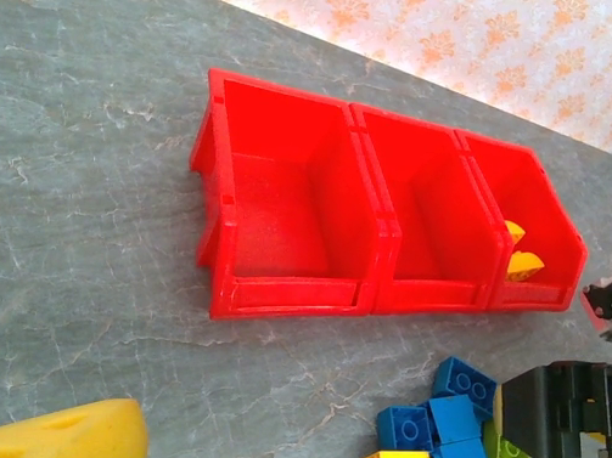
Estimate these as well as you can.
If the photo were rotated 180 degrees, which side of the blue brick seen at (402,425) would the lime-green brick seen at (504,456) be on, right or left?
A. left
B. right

A

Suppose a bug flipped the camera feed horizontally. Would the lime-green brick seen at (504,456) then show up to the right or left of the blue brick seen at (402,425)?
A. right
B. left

B

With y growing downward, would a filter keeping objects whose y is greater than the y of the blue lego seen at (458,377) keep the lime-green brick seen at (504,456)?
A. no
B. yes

B

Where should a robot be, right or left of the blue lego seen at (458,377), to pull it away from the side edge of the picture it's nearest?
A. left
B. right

A

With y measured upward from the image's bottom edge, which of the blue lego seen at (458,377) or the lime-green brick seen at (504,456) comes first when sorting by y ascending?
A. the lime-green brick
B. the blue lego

A

